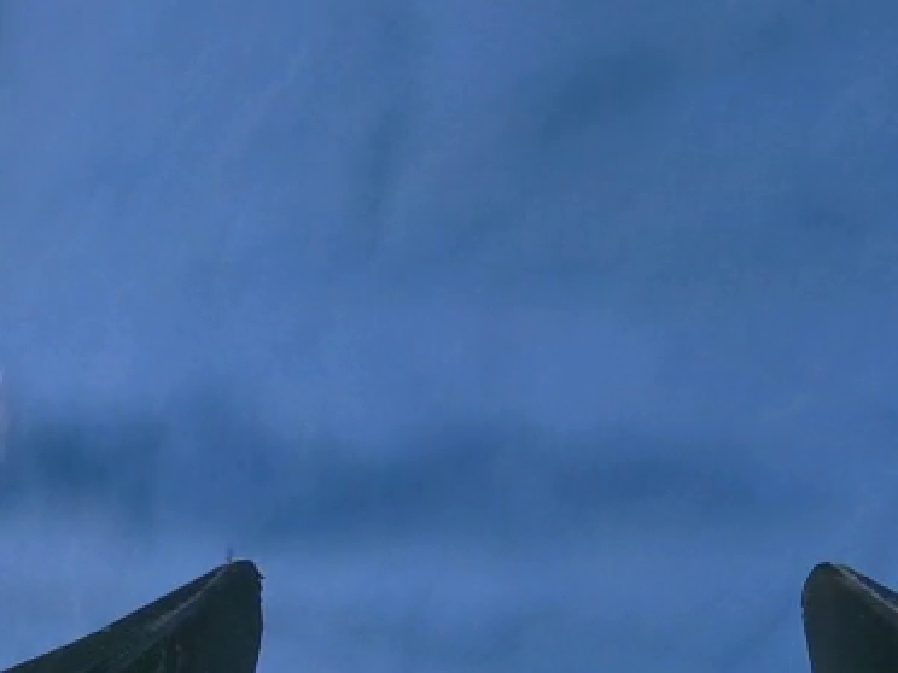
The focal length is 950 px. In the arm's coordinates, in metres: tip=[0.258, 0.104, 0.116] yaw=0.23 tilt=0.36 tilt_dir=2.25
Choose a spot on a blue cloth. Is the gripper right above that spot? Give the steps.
Blue cloth: at (539, 266)
Where the gripper would land: (603, 331)
Gap right in the image ≈ -0.016 m
Gap up in the image ≈ 0.016 m
Image right, in the arm's axes = (cos(yaw), sin(yaw)) = (cos(0.23), sin(0.23)) = (0.974, 0.228)
Image up, in the arm's axes = (-sin(yaw), cos(yaw)) = (-0.228, 0.974)
Move = gap right × image right + gap up × image up = -0.016 × (0.974, 0.228) + 0.016 × (-0.228, 0.974) = (-0.019, 0.012) m
New position = tip + move = (0.258, 0.104) + (-0.019, 0.012) = (0.239, 0.116) m
Length of the move = √((-0.019)² + 0.012²) = 0.022 m
Lined up (within 0.02 m)? 0.022 ≥ 0.02, so no
